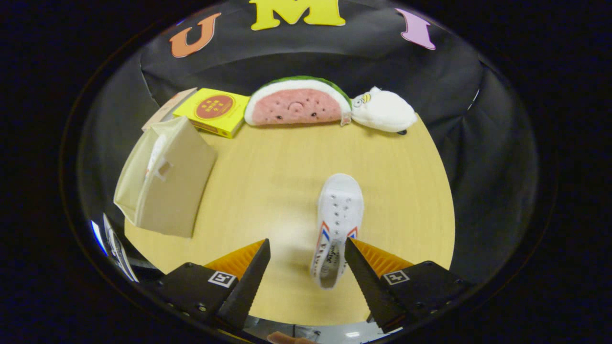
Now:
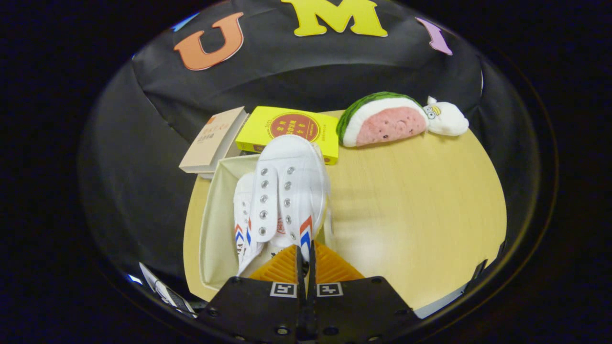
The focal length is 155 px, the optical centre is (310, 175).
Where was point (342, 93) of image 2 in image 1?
hidden
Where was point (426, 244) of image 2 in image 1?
[270, 243]
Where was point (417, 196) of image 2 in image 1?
[286, 184]
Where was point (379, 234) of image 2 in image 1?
[224, 207]
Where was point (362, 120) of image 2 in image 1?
[256, 100]
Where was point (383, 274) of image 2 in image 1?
[217, 250]
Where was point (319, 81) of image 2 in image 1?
[262, 68]
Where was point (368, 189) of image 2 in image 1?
[239, 164]
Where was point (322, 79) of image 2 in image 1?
[266, 66]
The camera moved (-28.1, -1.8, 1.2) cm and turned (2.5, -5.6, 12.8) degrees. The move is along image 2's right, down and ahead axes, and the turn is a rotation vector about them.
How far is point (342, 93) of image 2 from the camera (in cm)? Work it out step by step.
Same point in image 1: hidden, so can't triangulate
Depth by eye ≈ 51.9 cm
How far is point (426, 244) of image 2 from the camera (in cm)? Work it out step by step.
Same point in image 1: (270, 243)
Lens distortion: too large to triangulate
Depth by eye ≈ 23.9 cm
